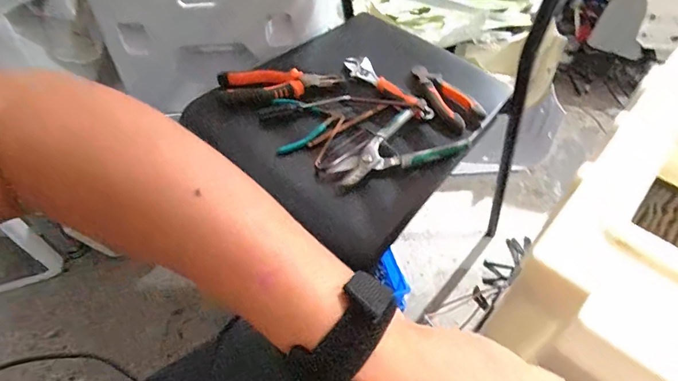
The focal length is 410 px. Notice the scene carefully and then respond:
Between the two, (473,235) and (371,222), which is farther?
(473,235)

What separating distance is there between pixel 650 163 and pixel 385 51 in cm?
47.5

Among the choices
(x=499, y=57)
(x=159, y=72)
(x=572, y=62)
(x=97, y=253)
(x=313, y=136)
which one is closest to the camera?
(x=313, y=136)

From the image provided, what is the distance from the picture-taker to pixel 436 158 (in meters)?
0.56

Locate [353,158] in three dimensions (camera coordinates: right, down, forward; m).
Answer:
(0.019, -0.043, 0.548)

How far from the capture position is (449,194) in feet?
3.42

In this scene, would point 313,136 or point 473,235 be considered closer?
point 313,136

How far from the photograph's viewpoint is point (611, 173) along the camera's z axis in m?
0.34

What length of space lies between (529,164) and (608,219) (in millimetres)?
844

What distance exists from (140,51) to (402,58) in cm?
50.0

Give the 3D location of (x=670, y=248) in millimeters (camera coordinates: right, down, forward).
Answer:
(240, 42, 294)

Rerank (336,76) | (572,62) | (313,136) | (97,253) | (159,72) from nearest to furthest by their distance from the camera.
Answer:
(313,136)
(336,76)
(159,72)
(97,253)
(572,62)

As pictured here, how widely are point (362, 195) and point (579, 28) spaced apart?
1.14m

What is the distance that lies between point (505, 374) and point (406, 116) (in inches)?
17.01

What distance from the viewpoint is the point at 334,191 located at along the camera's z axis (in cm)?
52.9

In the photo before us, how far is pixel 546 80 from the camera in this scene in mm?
1005

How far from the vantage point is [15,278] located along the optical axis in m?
0.91

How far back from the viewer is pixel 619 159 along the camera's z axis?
0.34m

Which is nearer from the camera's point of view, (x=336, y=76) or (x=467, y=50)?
(x=336, y=76)

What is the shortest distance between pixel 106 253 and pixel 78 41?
473 millimetres

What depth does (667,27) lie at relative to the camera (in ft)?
3.57

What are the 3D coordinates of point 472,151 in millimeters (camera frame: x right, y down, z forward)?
(368, -106, 1118)

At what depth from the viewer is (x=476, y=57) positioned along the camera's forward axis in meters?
1.06
